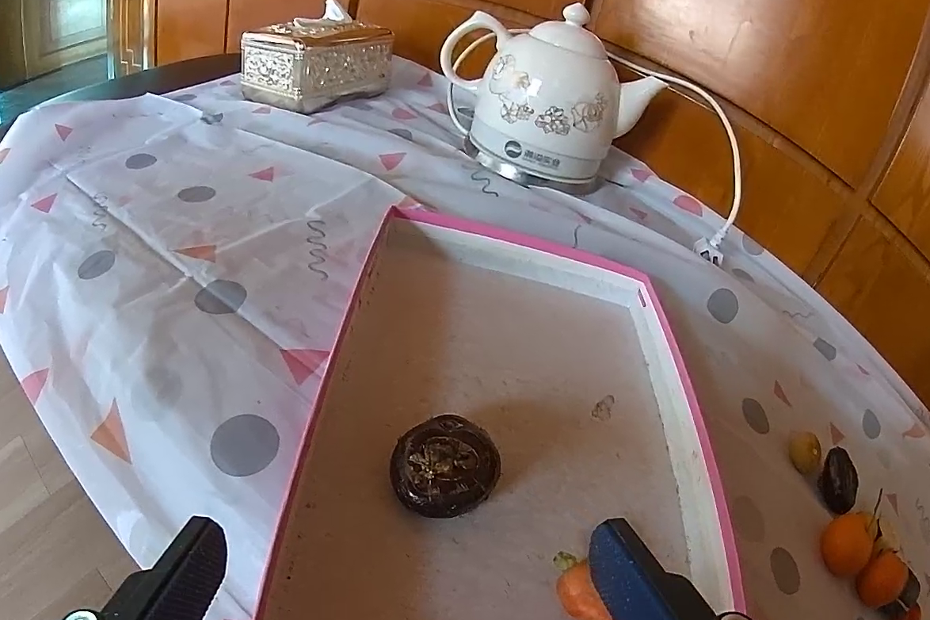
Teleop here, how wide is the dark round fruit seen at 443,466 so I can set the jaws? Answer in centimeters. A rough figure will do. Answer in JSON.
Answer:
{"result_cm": 4}
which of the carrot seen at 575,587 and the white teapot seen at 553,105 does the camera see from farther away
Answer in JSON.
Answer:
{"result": "white teapot"}
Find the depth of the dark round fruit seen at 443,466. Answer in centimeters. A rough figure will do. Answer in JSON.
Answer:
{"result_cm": 19}
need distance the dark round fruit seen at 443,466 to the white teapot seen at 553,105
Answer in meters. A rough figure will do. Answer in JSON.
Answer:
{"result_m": 0.38}
